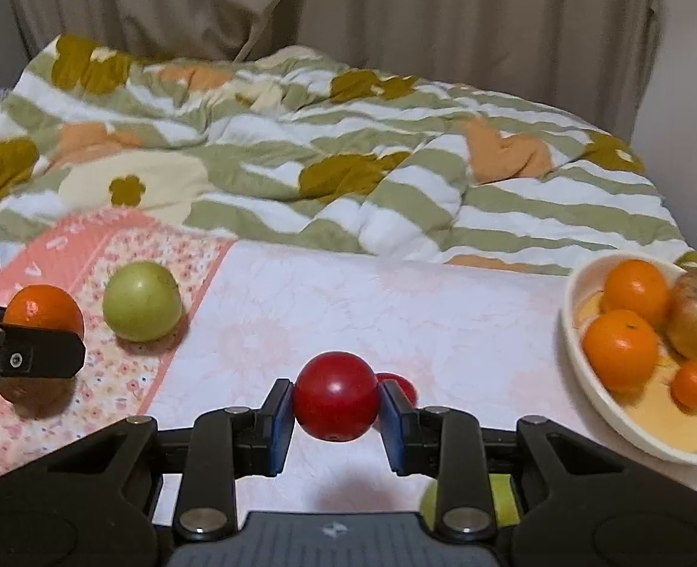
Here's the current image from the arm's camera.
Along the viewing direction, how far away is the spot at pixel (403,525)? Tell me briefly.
Maybe 5.7 centimeters.
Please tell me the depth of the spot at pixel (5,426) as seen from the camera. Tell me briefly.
Maybe 21.9 centimeters.
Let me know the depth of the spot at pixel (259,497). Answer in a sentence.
It's roughly 21.5 centimeters from the lens.
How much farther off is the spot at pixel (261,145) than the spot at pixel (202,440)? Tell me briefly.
72.7 centimeters behind.
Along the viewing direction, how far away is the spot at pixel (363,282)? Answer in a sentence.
It's 33.4 centimeters away.
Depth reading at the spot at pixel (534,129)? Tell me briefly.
Somewhere near 97.4 centimeters.
